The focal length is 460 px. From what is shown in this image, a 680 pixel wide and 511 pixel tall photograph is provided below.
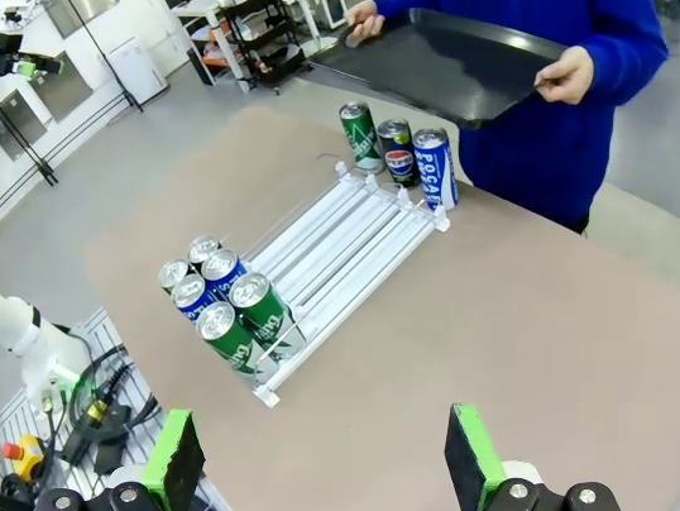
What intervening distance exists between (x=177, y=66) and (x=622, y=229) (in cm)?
414.4

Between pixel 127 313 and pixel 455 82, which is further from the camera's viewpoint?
pixel 127 313

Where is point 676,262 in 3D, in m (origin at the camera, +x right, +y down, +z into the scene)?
(1.269, 0.013, 1.414)

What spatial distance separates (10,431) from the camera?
2.915ft

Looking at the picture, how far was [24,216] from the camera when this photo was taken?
3358 mm

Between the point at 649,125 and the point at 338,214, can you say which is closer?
the point at 338,214

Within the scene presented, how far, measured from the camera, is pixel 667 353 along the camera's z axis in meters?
0.459

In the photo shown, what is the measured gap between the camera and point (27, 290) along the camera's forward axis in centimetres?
260.7

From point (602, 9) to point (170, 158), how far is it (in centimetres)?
288.6

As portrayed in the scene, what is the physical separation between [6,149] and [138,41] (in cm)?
159.4

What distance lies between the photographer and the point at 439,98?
0.644 m

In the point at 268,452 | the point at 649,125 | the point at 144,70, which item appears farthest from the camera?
the point at 144,70

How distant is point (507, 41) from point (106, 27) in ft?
13.483

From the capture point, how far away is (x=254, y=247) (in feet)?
2.603

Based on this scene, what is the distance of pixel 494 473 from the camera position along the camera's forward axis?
0.100 m

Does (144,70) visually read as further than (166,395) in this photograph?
Yes

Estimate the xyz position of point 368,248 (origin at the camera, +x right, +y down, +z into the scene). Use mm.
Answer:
(43, -11, 705)

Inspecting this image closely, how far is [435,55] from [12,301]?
93.2 cm

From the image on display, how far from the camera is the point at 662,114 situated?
1.891m

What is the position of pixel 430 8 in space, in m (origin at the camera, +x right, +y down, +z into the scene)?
(0.183, -0.501, 0.831)

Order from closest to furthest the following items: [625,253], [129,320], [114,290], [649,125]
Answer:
[129,320] → [114,290] → [625,253] → [649,125]

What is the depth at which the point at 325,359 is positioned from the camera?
2.005 ft

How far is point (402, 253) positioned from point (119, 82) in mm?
3923
